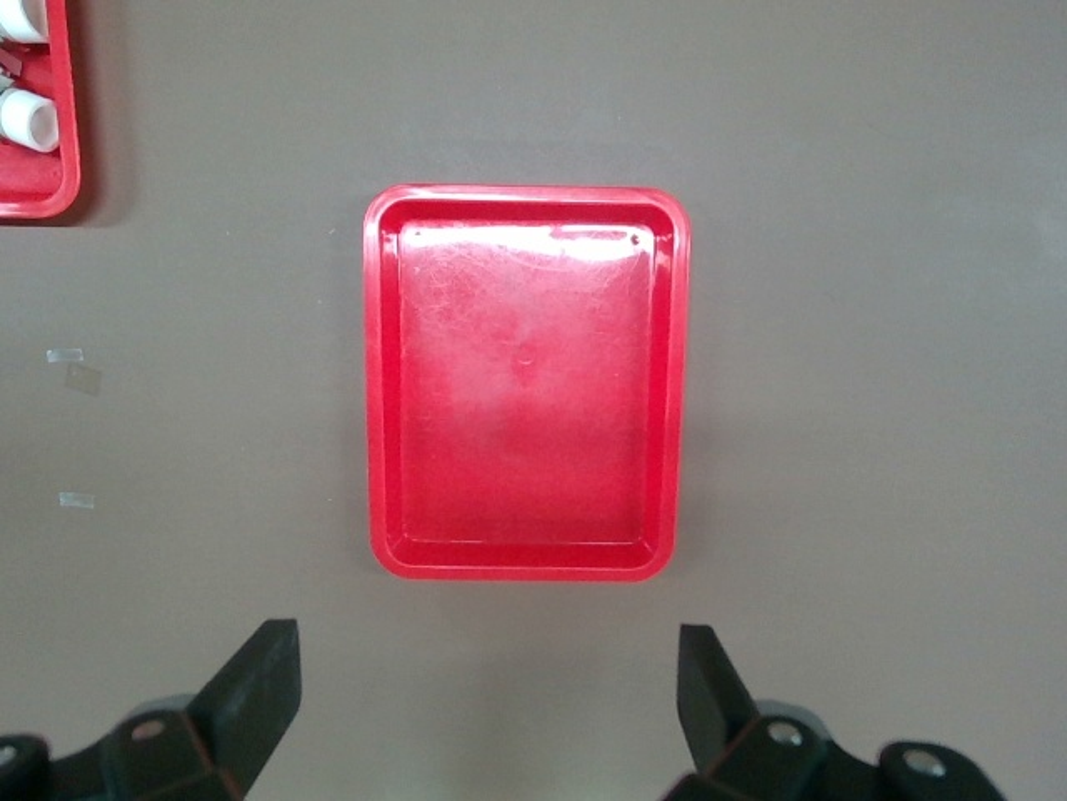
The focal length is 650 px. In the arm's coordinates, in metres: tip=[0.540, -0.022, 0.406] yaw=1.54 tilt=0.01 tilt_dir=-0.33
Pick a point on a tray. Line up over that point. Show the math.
Tray: at (527, 304)
Where the gripper would land: (522, 414)
Offset right in the image ≈ 0.006 m
Offset up in the image ≈ 0.095 m
Image right, in the arm's axes = (cos(yaw), sin(yaw)) = (cos(1.54), sin(1.54)) = (0.031, 1.000)
Image up, in the arm's axes = (-sin(yaw), cos(yaw)) = (-1.000, 0.031)
Move = offset right * image right + offset up * image up = 0.006 * (0.031, 1.000) + 0.095 * (-1.000, 0.031) = (-0.095, 0.009) m
Target = tip + move = (0.540, -0.022) + (-0.095, 0.009) = (0.445, -0.013) m
Distance to move = sqrt((-0.095)^2 + 0.009^2) = 0.095 m
Lined up to begin with (within 0.02 m)? 0.095 >= 0.02, so no
